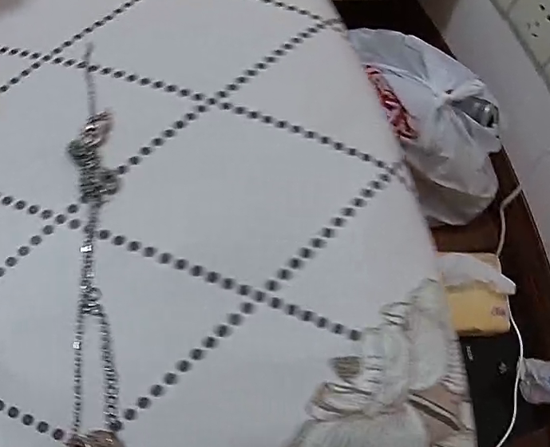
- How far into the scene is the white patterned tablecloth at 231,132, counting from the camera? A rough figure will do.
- approximately 16 centimetres
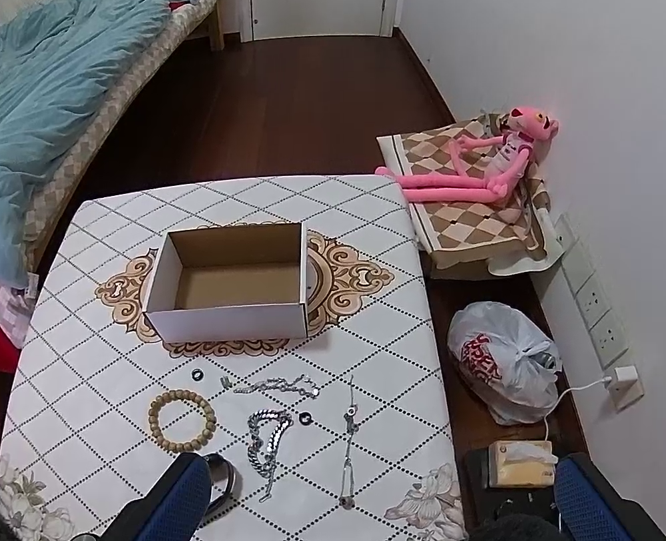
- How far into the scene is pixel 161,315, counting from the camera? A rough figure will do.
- approximately 42 centimetres
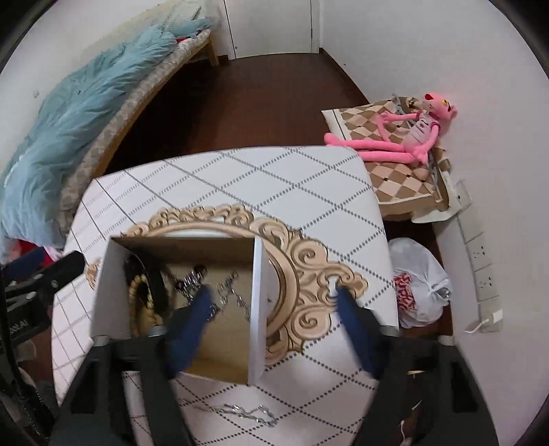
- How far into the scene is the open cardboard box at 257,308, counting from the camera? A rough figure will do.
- approximately 15 centimetres
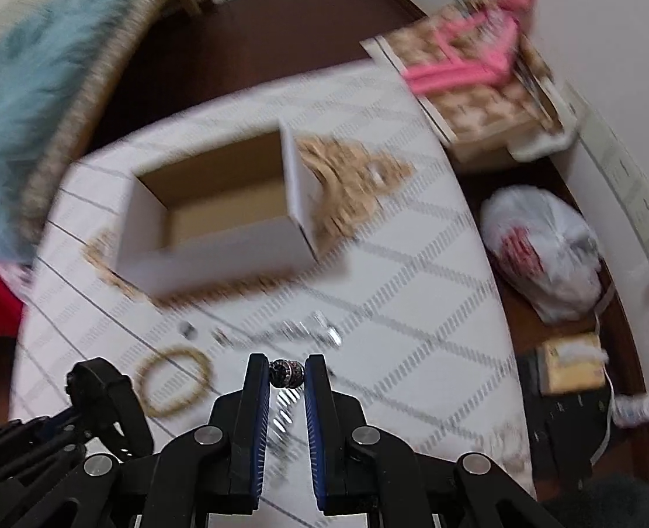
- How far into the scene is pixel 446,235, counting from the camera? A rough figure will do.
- approximately 31 centimetres
